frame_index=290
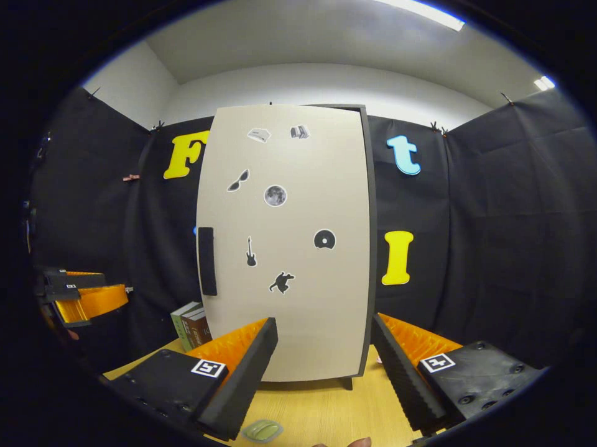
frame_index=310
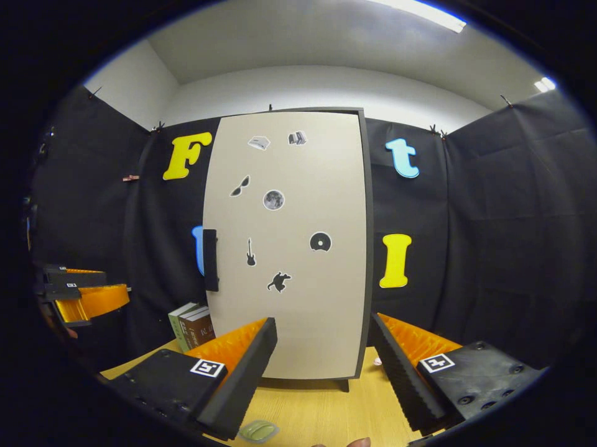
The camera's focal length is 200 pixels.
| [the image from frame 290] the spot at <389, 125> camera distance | 0.84 m |
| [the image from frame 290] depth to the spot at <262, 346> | 0.11 m |
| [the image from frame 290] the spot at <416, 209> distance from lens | 0.82 m |
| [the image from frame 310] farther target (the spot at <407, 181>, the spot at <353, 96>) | the spot at <353, 96> |
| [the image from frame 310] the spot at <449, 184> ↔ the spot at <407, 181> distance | 0.33 m |
